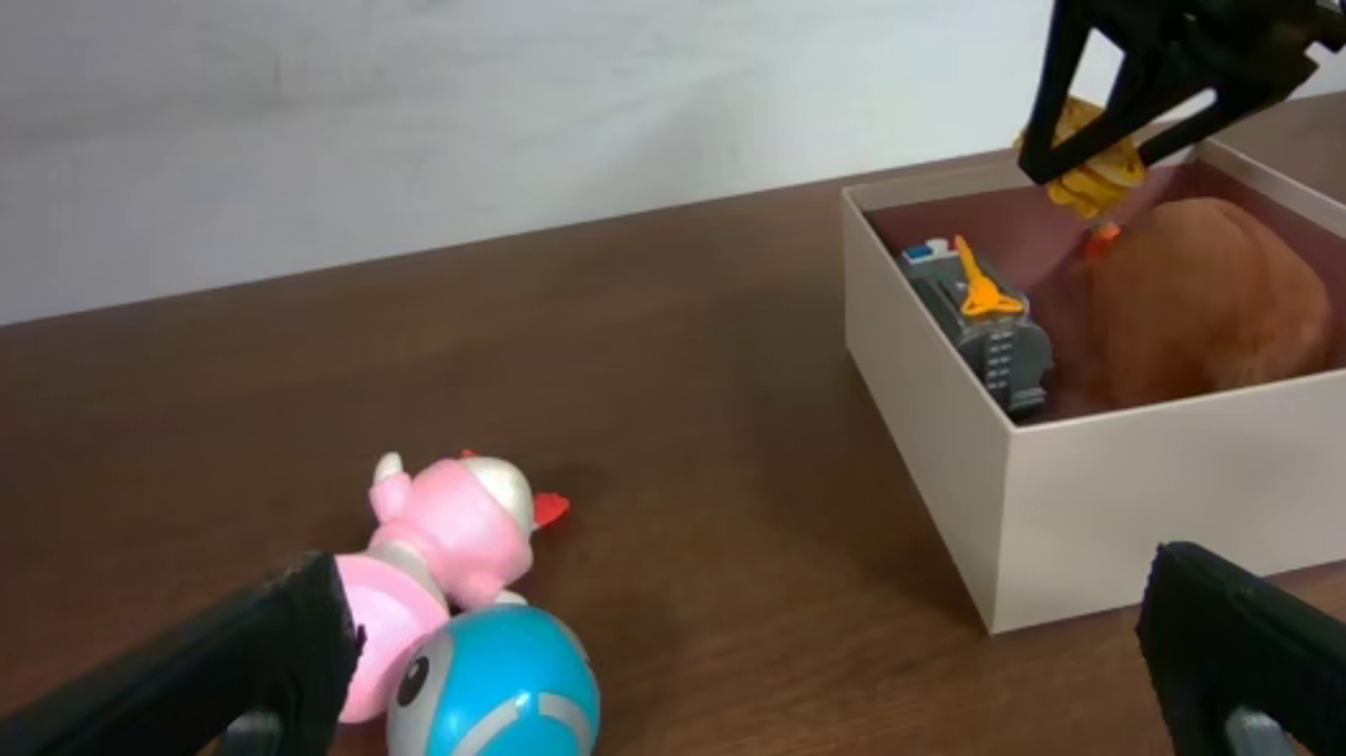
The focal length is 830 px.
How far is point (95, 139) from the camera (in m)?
0.527
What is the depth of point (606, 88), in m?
0.587
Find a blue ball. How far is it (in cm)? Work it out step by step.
Pixel: (494, 695)
Endpoints: (402, 680), (593, 680)
Span in pixels = 593 - 402 = 191 px
Physical span ≈ 5.2 cm
Distance from the camera = focal length · physical span / span in pixels = 830 · 5.2 / 191 = 22.6 cm
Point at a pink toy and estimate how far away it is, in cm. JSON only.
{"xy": [461, 514], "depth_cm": 30.4}
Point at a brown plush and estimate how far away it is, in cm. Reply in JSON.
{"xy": [1209, 310], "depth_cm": 33.2}
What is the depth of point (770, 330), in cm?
47.4
